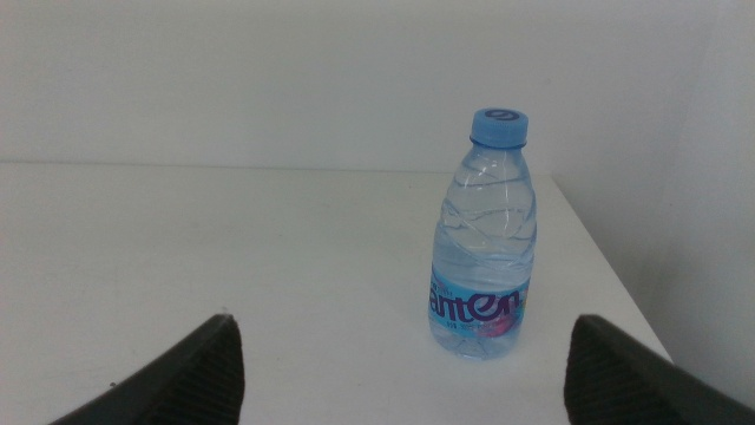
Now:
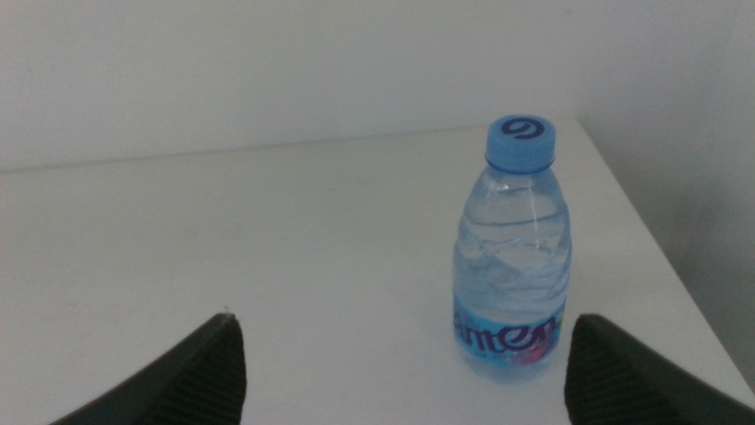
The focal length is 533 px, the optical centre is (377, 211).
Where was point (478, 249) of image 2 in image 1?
[457, 218]
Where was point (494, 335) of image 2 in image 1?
[465, 303]
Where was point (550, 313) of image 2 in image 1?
[515, 286]
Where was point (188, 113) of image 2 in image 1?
[204, 131]
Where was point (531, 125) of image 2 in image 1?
[509, 114]
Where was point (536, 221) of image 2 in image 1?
[507, 193]
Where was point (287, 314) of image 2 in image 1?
[277, 292]
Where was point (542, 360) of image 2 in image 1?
[505, 335]
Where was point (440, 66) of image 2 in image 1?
[435, 114]
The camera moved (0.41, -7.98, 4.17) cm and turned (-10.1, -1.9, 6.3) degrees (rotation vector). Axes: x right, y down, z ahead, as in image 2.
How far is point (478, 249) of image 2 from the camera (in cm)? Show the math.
In image 1: (457, 218)
Lens distortion: small
With the camera's turn undone = (457, 218) rotated by (10.1, 1.9, -6.3) degrees = (472, 113)
Parallax in y = 113 - 249 = -136 px
Pixels from centre = 113 - 211 = -98 px
Depth = (focal length × move down - pixels from centre × move ahead) / parallax = (533 × (-7.98) - (-98) × 4.17) / (-136) = (-4253.34 - (-408.66)) / (-136) = -3844.68 / (-136) = 28.3 cm
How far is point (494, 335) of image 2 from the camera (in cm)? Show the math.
In image 1: (465, 303)
Lens distortion: small
With the camera's turn undone = (465, 303) rotated by (10.1, 1.9, -6.3) degrees = (486, 198)
Parallax in y = 198 - 335 = -137 px
Pixels from centre = 198 - 211 = -13 px
Depth = (focal length × move down - pixels from centre × move ahead) / parallax = (533 × (-7.98) - (-13) × 4.17) / (-137) = (-4253.34 - (-54.21)) / (-137) = -4199.13 / (-137) = 30.7 cm
